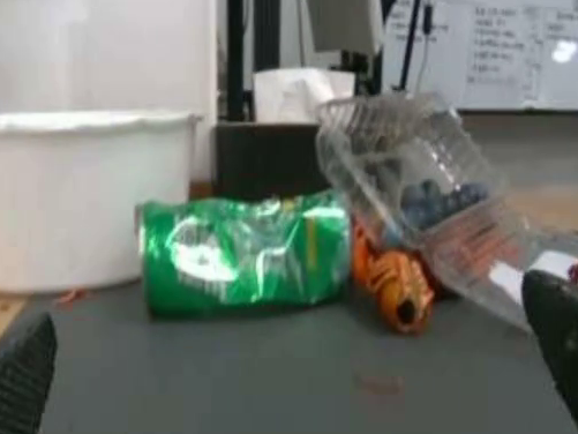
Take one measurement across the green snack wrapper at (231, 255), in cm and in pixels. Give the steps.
Real size: about 13.3 cm
Edge pixels: (142, 262), (349, 248)
Size in pixels = sqrt((349 - 142)^2 + (262 - 248)^2) = 207 px
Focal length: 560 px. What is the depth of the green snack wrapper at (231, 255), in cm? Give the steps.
Depth = focal length * real size / size in pixels = 560 * 13.3 / 207 = 36.0 cm
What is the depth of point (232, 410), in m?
0.257
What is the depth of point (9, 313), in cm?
37.4
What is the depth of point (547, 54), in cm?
255.8
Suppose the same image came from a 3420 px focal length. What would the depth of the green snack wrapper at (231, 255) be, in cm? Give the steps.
Depth = focal length * real size / size in pixels = 3420 * 13.3 / 207 = 219.7 cm
